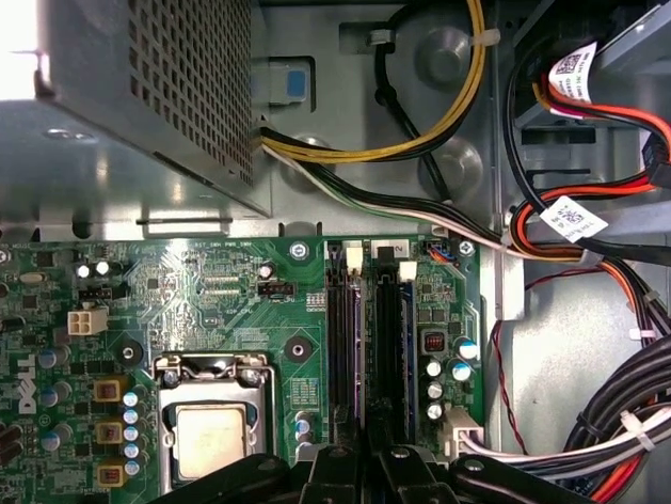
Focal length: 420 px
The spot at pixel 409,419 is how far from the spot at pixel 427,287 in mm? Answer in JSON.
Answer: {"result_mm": 54}
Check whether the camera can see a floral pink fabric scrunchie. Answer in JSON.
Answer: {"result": false}
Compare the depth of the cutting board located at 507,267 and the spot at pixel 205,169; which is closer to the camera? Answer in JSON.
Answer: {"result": null}
